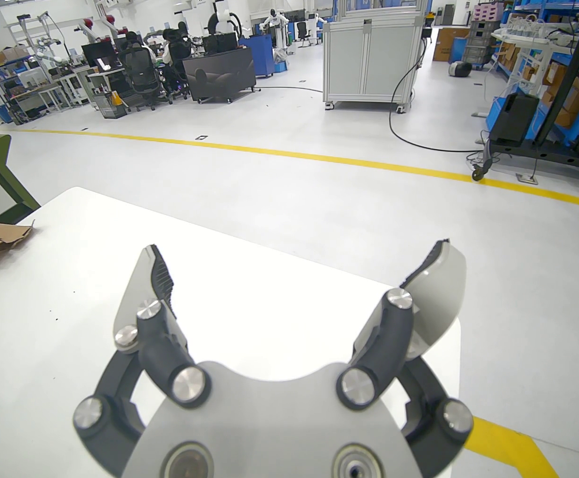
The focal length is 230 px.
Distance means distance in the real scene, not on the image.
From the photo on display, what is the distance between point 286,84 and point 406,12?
214.8 centimetres

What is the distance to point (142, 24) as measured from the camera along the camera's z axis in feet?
14.82

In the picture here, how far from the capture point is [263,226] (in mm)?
1342

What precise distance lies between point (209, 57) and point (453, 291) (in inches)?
134.15

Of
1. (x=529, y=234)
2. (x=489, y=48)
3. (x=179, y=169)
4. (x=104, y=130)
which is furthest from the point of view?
(x=489, y=48)

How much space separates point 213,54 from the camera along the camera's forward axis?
2.47m

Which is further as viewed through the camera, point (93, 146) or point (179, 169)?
point (93, 146)

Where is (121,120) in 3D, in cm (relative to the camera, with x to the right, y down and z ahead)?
(-244.0, -170.9, 302.4)

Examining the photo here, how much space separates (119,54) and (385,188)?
3227 millimetres

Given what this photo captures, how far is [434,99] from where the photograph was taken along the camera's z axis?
108.54 inches

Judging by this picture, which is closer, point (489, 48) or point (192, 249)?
point (192, 249)

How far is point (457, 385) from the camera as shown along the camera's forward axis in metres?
0.23

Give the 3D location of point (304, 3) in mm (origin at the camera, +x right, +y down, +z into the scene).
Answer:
(368, -5693, 4872)

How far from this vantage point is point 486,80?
334.3 cm

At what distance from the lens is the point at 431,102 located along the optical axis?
8.762 feet

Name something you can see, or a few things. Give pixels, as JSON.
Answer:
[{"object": "carton", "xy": [4, 238]}]

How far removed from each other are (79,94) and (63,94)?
22.2 centimetres

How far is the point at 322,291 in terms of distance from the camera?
1.091 feet
